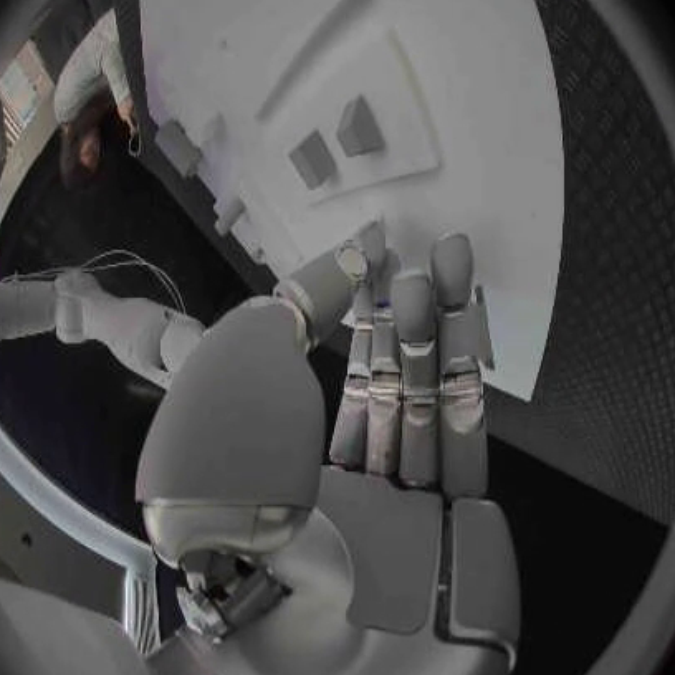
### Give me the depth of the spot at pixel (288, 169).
Approx. 142 millimetres

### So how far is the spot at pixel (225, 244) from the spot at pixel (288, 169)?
Approx. 411 millimetres

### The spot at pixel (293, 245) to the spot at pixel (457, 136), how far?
Approx. 191 millimetres

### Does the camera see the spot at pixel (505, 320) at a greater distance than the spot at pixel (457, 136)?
Yes

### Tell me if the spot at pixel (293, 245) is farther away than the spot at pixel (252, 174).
Yes

